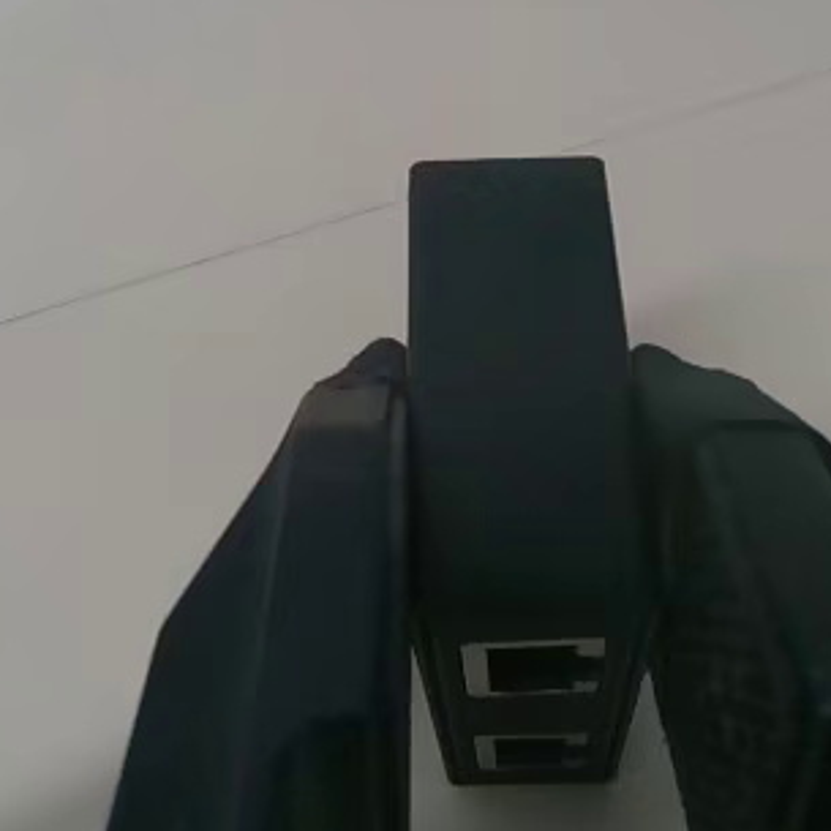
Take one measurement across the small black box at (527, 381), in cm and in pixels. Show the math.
True size ≈ 5.6 cm
Edge pixels: (524, 158), (534, 782)
Size in pixels = √((534 - 524)² + (782 - 158)²) = 624 px
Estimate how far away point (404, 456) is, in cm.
7.5
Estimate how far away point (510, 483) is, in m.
0.08
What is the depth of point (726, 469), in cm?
6.9
